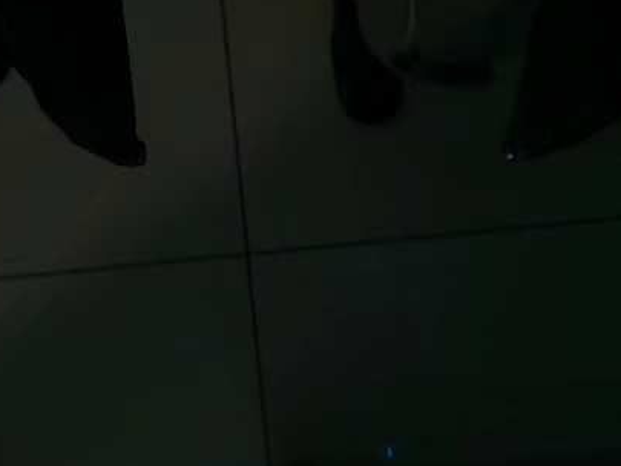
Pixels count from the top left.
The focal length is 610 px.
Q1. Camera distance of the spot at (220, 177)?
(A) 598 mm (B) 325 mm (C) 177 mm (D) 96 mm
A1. A

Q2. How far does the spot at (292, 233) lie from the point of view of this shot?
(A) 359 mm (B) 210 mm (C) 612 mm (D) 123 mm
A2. C

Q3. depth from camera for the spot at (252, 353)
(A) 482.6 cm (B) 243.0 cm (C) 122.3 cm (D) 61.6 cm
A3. D

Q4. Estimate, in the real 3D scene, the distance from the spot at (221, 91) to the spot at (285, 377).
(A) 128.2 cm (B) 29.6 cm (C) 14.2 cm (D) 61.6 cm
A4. B

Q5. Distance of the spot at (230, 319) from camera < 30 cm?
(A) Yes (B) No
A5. B

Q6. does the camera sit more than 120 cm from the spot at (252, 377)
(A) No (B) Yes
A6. A

